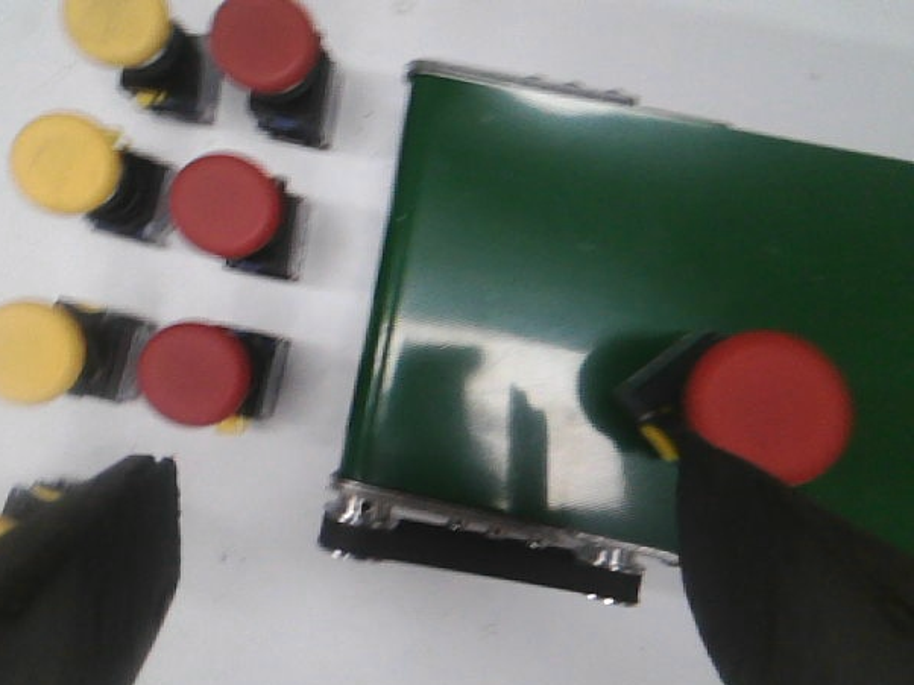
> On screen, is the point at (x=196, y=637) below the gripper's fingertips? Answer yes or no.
Yes
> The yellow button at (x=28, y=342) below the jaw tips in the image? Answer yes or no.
No
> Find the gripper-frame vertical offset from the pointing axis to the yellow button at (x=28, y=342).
Down: 0.9 inches
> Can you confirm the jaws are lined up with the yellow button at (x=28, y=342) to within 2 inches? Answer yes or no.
No
